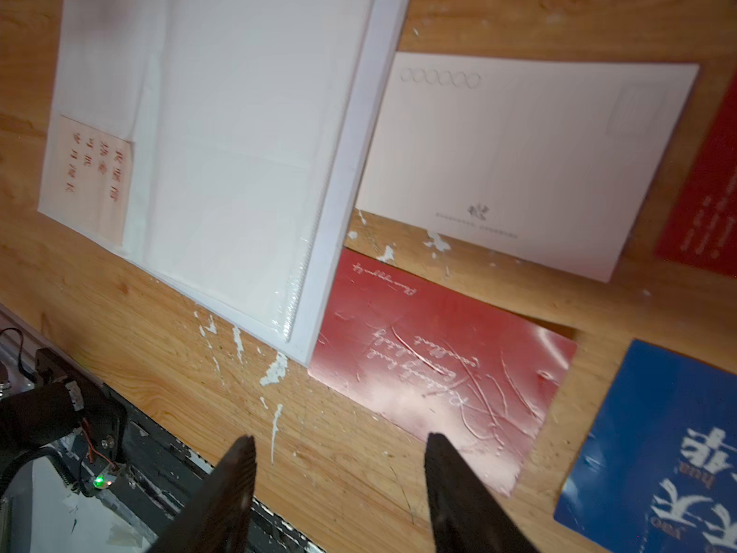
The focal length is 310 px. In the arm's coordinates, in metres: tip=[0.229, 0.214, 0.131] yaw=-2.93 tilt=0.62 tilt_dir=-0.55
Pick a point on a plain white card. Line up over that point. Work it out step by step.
Plain white card: at (525, 160)
Going straight down, the gripper lands at: (428, 352)
Error right in the picture ≈ 0.049 m
Error up in the picture ≈ 0.106 m
Picture right, in the arm's axes = (cos(yaw), sin(yaw)) = (cos(-2.93), sin(-2.93)) = (-0.978, -0.210)
Picture up, in the arm's axes = (-sin(yaw), cos(yaw)) = (0.210, -0.978)
Move = error right × picture right + error up × picture up = 0.049 × (-0.978, -0.210) + 0.106 × (0.210, -0.978) = (-0.026, -0.114) m
Goal = tip + move = (0.229, 0.214) + (-0.026, -0.114) = (0.203, 0.100) m
Length of the move = √((-0.026)² + (-0.114)²) = 0.117 m
Lined up already (within 0.02 m)? 0.117 ≥ 0.02, so no
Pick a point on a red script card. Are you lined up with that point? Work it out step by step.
Red script card: at (441, 364)
Going straight down, the gripper lands at: (428, 352)
Error right in the picture ≈ 0.008 m
Error up in the picture ≈ -0.006 m
Picture right, in the arm's axes = (cos(yaw), sin(yaw)) = (cos(-2.93), sin(-2.93)) = (-0.978, -0.210)
Picture up, in the arm's axes = (-sin(yaw), cos(yaw)) = (0.210, -0.978)
Move = error right × picture right + error up × picture up = 0.008 × (-0.978, -0.210) + (-0.006) × (0.210, -0.978) = (-0.009, 0.004) m
Goal = tip + move = (0.229, 0.214) + (-0.009, 0.004) = (0.220, 0.218) m
Length of the move = √((-0.009)² + 0.004²) = 0.010 m
Lined up (within 0.02 m)? 0.010 < 0.02, so yes
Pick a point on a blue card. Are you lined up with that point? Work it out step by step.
Blue card: at (689, 452)
Going straight down, the gripper lands at: (428, 352)
Error right in the picture ≈ 0.121 m
Error up in the picture ≈ -0.027 m
Picture right, in the arm's axes = (cos(yaw), sin(yaw)) = (cos(-2.93), sin(-2.93)) = (-0.978, -0.210)
Picture up, in the arm's axes = (-sin(yaw), cos(yaw)) = (0.210, -0.978)
Move = error right × picture right + error up × picture up = 0.121 × (-0.978, -0.210) + (-0.027) × (0.210, -0.978) = (-0.124, 0.001) m
Goal = tip + move = (0.229, 0.214) + (-0.124, 0.001) = (0.105, 0.215) m
Length of the move = √((-0.124)² + 0.001²) = 0.124 m
Lined up (within 0.02 m)? 0.124 ≥ 0.02, so no
